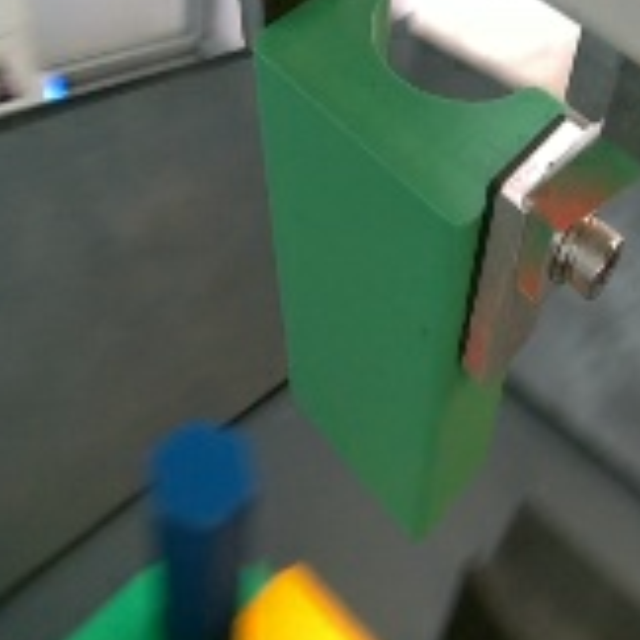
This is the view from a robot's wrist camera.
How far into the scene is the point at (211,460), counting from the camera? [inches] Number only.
11.3
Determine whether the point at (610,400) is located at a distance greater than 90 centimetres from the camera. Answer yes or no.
No.
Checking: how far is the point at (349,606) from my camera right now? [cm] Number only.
42.2
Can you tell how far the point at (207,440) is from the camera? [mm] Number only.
295
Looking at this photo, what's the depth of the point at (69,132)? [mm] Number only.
448
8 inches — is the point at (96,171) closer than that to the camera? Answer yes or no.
No.
